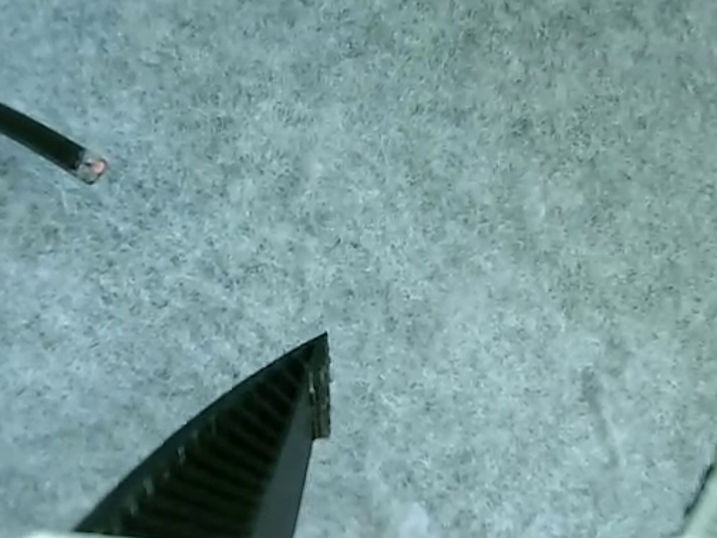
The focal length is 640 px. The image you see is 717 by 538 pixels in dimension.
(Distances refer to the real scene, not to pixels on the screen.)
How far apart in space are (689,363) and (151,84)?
16.7 cm

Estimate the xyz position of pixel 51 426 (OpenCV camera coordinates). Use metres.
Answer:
(-0.069, 0.035, 0.146)

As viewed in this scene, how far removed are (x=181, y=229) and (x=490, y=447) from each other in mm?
100

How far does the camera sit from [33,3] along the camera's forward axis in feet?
0.445

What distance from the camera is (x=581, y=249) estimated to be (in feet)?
0.578

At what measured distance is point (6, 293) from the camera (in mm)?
140

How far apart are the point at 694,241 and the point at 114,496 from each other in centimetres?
16.9

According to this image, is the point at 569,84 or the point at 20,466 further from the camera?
the point at 569,84

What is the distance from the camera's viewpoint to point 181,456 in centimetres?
9.5

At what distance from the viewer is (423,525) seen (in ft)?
0.569

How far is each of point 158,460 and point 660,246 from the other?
150mm

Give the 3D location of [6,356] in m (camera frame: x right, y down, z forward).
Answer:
(-0.076, 0.019, 0.142)

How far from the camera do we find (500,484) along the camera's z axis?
178 millimetres

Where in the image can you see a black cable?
(81, 164)

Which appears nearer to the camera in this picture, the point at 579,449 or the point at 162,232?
the point at 162,232

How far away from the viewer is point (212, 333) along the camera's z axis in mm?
153

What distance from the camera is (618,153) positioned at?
17.6 cm
